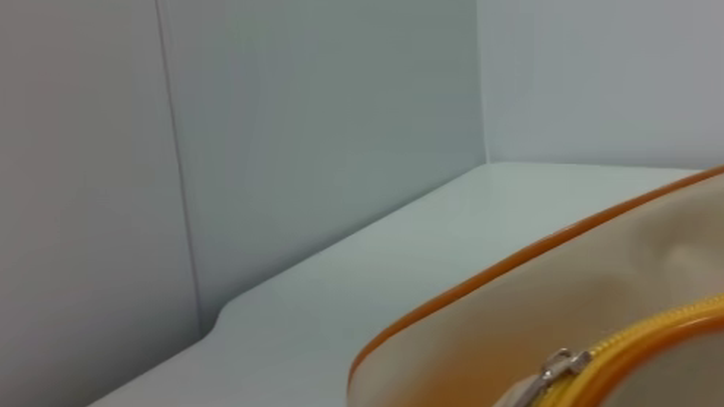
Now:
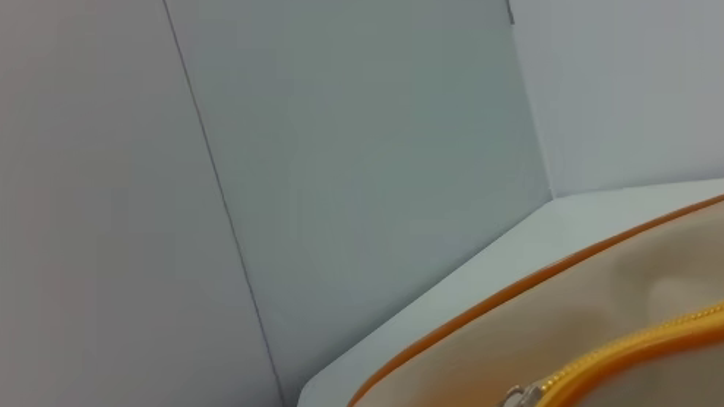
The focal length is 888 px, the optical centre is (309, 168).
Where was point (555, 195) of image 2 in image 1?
[489, 159]
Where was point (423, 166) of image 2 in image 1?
[372, 108]
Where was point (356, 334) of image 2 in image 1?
[281, 264]
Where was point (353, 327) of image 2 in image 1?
[279, 256]
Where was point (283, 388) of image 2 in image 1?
[201, 306]
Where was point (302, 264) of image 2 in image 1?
[239, 185]
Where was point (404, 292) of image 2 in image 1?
[334, 230]
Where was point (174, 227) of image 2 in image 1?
[118, 125]
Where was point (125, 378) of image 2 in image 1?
[46, 270]
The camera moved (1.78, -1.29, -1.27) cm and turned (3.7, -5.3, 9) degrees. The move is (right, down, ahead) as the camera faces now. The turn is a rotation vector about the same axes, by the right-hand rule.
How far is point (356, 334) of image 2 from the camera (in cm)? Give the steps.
In image 1: (281, 264)
Lens distortion: small
Corrected for the turn = (281, 264) rotated by (-3.7, 5.3, -9) degrees = (383, 319)
Shift in x = 383 - 356 = 27 px
Pixels from centre = 383 - 309 = 74 px
Depth = (focal length × move right - pixels from centre × move ahead) / shift = (888 × 1.78 - 74 × (-1.27)) / 27 = (1580.64 - (-93.98)) / 27 = 1674.62 / 27 = 62.0 cm
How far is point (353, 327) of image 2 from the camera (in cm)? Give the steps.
In image 1: (279, 256)
Lens distortion: small
Corrected for the turn = (279, 256) rotated by (-3.7, 5.3, -9) degrees = (380, 312)
Shift in x = 380 - 353 = 27 px
Pixels from centre = 380 - 309 = 71 px
Depth = (focal length × move right - pixels from centre × move ahead) / shift = (888 × 1.78 - 71 × (-1.27)) / 27 = (1580.64 - (-90.17)) / 27 = 1670.81 / 27 = 61.9 cm
